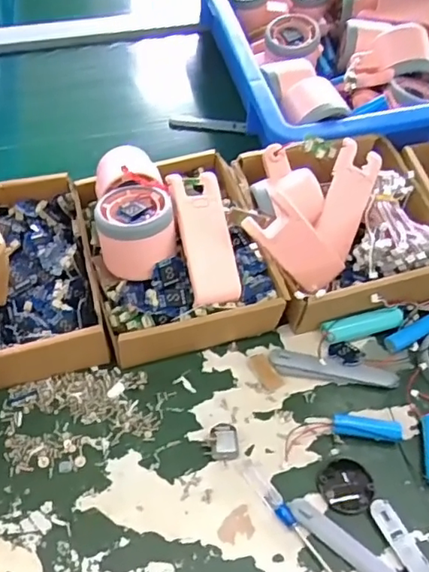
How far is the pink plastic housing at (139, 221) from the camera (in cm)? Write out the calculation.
Opposite edges: (126, 144), (141, 281)
True span ≈ 11.0 cm
Apparent span = √((141 − 126)² + (281 − 144)²) = 138 px
Focal length ≈ 570 px
Distance from the camera = focal length × true span ÷ apparent span = 570 × 11.0 ÷ 138 = 45.4 cm
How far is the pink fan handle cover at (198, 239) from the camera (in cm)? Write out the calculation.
Opposite edges: (179, 174), (209, 305)
True span ≈ 10.2 cm
Apparent span = √((209 − 179)² + (305 − 174)²) = 134 px
Distance from the camera = focal length × true span ÷ apparent span = 570 × 10.2 ÷ 134 = 43.4 cm
